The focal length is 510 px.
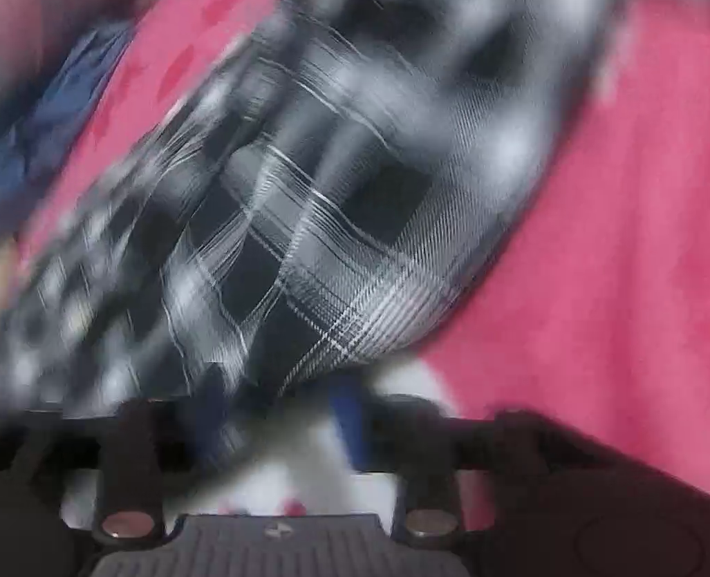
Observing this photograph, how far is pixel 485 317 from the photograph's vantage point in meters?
0.15

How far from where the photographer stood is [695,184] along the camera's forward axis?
12.2cm

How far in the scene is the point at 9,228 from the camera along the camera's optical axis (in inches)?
18.22

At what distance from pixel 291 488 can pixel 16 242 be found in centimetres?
47.7

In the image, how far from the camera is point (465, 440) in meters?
0.09

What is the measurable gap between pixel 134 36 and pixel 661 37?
1.854ft

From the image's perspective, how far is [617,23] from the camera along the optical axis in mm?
158

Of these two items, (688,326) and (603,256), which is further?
(603,256)

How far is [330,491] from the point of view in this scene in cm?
15.8

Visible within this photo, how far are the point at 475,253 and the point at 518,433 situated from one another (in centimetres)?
8.4

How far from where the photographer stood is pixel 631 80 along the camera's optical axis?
0.15 m

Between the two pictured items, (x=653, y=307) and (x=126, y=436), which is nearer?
(x=126, y=436)

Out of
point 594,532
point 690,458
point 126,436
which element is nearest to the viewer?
point 594,532

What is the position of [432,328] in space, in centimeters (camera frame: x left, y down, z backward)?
(-2.5, 1.3, -16.3)

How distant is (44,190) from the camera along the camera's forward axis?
466 millimetres

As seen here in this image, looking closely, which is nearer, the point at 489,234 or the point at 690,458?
the point at 690,458

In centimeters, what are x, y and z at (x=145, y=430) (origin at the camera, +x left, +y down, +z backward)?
(3.5, 2.5, -8.0)

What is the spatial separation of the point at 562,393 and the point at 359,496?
6.8 cm

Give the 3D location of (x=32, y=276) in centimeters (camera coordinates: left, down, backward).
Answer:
(27.7, -0.7, -38.5)

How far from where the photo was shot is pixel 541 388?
13.5cm

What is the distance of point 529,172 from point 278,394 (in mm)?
115

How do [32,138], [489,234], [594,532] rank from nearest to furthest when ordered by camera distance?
[594,532], [489,234], [32,138]

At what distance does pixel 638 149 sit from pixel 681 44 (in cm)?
4.9
